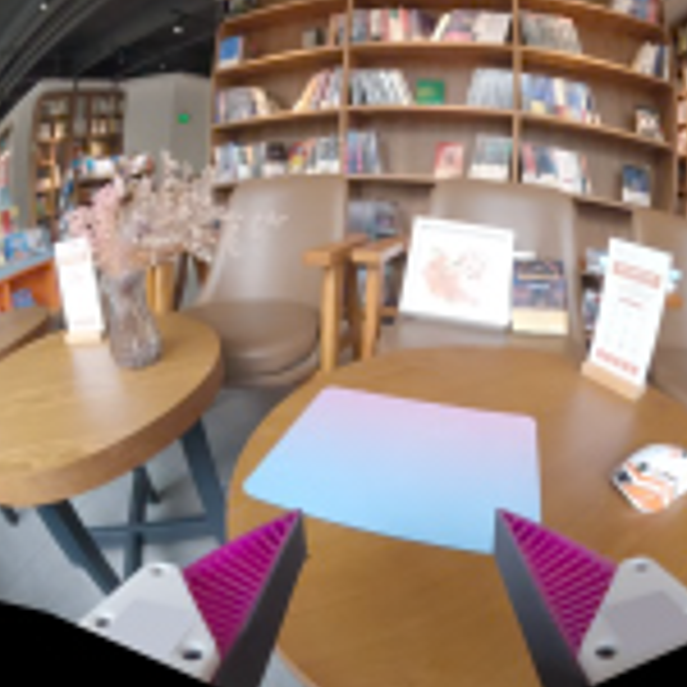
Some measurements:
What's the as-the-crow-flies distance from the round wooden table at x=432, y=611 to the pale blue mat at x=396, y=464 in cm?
Straight line: 16.3 cm.

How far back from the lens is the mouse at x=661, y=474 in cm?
Somewhere near 27.1 cm.

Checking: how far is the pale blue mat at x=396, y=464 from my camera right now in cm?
37.2 cm or so.

